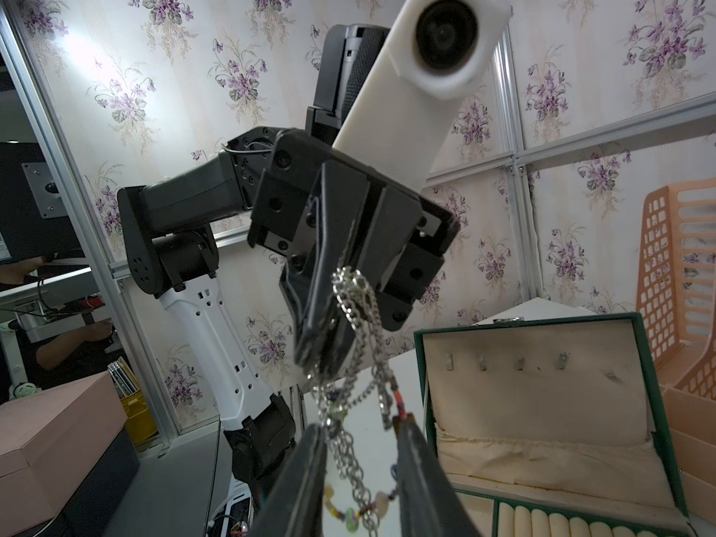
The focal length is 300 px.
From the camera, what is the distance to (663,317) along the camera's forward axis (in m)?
0.50

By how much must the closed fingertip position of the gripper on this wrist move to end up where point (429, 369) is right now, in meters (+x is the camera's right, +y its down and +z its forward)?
(0.093, 0.073, 0.298)

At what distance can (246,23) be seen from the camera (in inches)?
25.68

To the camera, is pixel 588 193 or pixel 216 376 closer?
pixel 216 376

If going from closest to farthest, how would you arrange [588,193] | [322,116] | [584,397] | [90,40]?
[322,116] → [584,397] → [90,40] → [588,193]

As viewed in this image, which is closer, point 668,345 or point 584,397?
point 584,397

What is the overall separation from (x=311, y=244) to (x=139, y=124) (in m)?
0.71

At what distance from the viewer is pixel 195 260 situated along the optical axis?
398mm

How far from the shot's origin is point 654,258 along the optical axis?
0.48 m

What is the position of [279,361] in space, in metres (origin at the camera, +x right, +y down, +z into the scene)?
(-0.198, 0.217, 0.755)

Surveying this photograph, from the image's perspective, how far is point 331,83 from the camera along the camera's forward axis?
0.21 meters

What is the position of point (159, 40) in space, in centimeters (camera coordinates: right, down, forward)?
(-41.3, -44.1, 61.7)

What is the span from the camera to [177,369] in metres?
0.69

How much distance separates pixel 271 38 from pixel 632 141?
2.557 feet

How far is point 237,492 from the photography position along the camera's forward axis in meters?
0.49

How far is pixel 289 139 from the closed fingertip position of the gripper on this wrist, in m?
0.11

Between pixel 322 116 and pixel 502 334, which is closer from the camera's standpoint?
pixel 322 116

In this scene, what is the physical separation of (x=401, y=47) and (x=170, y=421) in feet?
2.71

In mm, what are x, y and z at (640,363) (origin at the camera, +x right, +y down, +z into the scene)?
(277, 87, 297)

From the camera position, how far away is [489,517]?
31.2 cm

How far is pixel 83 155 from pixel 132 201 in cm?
42.4

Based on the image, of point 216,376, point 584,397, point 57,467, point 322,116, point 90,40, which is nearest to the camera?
point 322,116

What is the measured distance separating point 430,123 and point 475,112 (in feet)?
2.63

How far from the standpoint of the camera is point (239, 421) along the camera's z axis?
15.21 inches

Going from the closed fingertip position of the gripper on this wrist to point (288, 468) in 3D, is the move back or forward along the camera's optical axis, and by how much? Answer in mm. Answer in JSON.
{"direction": "back", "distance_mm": 21}

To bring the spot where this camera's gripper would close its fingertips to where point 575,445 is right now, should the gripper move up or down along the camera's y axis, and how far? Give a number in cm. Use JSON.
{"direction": "down", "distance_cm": 12.1}

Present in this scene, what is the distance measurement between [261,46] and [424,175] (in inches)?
28.07
